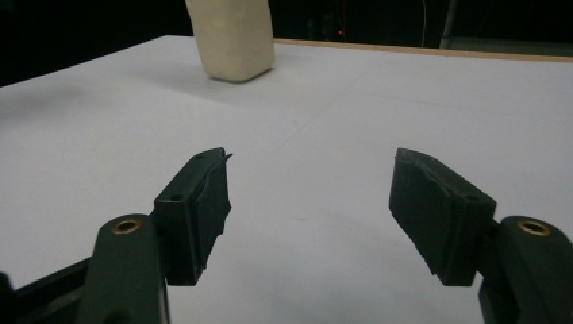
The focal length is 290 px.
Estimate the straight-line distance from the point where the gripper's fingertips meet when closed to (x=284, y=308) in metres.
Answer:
0.068

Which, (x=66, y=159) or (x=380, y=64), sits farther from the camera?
(x=380, y=64)

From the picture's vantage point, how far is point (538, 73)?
30.9 centimetres

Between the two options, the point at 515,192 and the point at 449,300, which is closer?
the point at 449,300

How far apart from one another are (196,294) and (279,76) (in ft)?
0.983

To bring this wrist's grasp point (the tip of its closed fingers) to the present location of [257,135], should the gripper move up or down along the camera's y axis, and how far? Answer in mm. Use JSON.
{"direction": "up", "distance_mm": 30}

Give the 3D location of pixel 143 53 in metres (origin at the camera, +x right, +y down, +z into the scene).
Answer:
(-0.270, -0.206, 0.554)

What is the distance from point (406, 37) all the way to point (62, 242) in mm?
1722

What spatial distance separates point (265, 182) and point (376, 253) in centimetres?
9.0

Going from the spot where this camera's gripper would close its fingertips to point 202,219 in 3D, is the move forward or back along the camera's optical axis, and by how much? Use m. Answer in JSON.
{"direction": "back", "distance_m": 0.034}

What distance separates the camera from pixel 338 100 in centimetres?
30.7

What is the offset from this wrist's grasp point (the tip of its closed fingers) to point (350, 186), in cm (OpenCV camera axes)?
(3.5, 1.1, 8.7)

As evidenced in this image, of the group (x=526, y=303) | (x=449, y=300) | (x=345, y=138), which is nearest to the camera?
(x=526, y=303)

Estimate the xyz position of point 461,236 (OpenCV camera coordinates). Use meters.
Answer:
(0.043, 0.018, 0.071)

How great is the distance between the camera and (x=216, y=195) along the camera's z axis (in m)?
0.089

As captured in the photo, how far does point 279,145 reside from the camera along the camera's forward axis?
250 millimetres

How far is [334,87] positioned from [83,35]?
0.899 metres

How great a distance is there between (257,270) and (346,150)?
120 mm

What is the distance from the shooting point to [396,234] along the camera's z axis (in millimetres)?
165

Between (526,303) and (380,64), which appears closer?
(526,303)

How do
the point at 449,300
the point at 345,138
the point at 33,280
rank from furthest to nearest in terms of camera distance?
the point at 345,138
the point at 33,280
the point at 449,300

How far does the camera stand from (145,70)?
1.525 ft

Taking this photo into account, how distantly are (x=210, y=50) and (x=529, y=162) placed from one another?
1.100 ft

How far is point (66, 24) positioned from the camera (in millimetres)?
830

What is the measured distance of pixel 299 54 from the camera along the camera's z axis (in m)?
0.455

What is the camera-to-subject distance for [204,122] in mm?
297

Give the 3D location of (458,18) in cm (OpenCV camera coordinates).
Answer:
(81.5, -67.8, 137.4)
